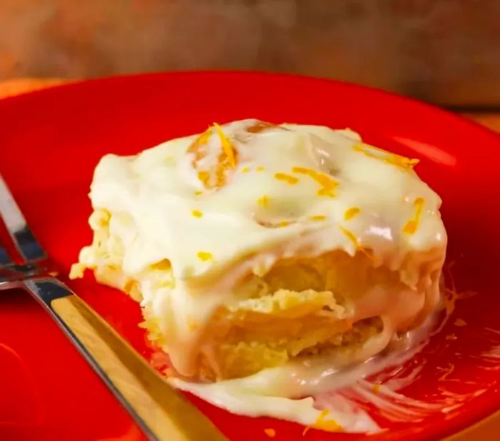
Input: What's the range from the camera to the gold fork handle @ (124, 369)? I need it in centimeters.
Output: around 28.0 cm
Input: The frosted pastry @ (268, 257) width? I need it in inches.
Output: around 3.5 in
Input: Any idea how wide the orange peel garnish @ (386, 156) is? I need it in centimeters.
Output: around 0.3 cm
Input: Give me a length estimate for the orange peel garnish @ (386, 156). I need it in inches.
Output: around 0.7 in
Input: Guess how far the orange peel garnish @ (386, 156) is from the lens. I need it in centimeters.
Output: around 32.9 cm
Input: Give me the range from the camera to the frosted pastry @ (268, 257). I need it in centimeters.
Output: around 29.3 cm
